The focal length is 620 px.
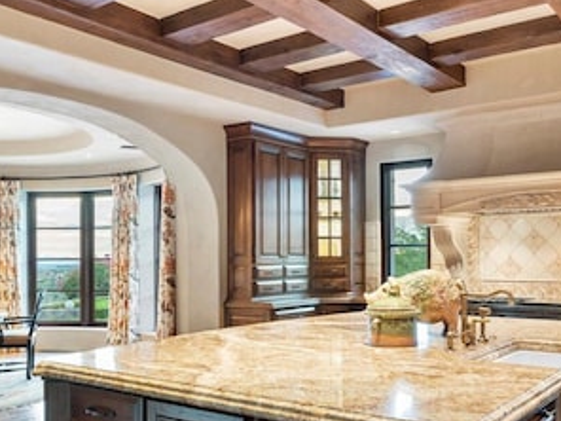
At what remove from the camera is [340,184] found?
6.47 metres

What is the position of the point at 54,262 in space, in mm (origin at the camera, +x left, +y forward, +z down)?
(3161, 9141, 768)

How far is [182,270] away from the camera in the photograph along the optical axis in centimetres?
616

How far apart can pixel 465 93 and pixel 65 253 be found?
6.28 meters

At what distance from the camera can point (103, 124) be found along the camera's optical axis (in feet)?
17.1

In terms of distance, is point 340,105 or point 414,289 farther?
point 340,105

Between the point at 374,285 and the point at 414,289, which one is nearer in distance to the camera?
the point at 414,289

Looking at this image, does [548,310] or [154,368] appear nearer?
[154,368]

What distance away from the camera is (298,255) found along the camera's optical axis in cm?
621

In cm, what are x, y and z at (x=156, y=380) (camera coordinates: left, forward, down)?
(39, 197, 54)

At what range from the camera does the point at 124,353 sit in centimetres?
250

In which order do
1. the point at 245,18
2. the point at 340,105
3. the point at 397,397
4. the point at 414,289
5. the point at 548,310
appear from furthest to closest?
1. the point at 340,105
2. the point at 548,310
3. the point at 245,18
4. the point at 414,289
5. the point at 397,397

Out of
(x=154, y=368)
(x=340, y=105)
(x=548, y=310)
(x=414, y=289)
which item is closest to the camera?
(x=154, y=368)

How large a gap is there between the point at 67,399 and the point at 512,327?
2203 millimetres

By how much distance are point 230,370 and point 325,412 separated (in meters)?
0.59

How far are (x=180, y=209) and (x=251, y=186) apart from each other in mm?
812

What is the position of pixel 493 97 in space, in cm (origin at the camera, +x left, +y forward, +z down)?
(-169, 487, -89)

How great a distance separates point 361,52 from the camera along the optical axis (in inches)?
166

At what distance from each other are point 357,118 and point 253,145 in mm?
985

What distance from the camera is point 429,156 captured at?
6.14m

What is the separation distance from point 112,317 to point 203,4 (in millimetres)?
5325

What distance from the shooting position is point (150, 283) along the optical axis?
26.7 feet

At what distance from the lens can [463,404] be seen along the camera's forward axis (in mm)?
1553
